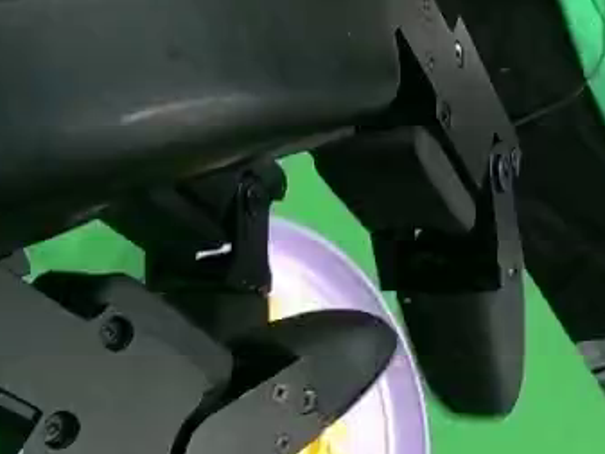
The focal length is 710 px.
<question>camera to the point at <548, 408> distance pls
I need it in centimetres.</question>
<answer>Looks like 57.0 cm.</answer>
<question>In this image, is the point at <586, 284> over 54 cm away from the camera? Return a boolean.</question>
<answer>true</answer>
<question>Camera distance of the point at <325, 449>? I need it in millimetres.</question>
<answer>It's 321 mm away.</answer>
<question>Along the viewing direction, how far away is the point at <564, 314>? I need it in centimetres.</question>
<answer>104.8 cm or so.</answer>
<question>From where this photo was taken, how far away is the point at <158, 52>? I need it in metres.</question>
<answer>Roughly 0.066 m from the viewpoint.</answer>
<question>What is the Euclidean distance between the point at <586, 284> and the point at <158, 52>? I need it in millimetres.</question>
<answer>I'd say 1040 mm.</answer>
